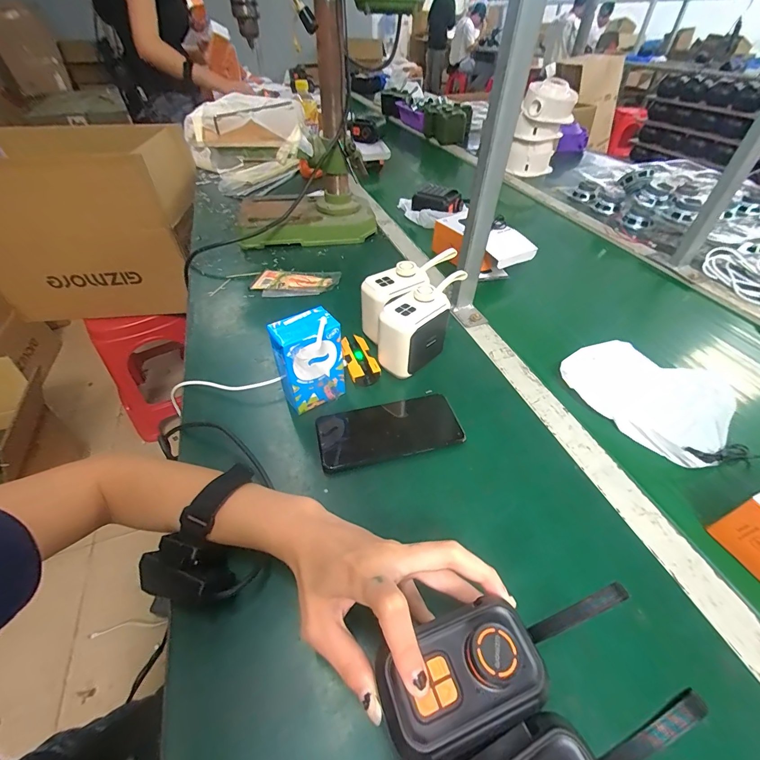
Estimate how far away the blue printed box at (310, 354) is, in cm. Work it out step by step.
Opposite edges: (299, 313), (324, 403)
True size ≈ 10.4 cm
Apparent size = √((324 - 299)² + (403 - 313)²) = 93 px
Focal length ≈ 360 px
Depth = focal length × true size / apparent size = 360 × 10.4 / 93 = 40.3 cm
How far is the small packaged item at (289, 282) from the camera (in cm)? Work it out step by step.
Opposite edges: (252, 283), (338, 283)
True size ≈ 15.0 cm
Apparent size = 338 - 252 = 86 px
Depth = focal length × true size / apparent size = 360 × 15.0 / 86 = 62.8 cm
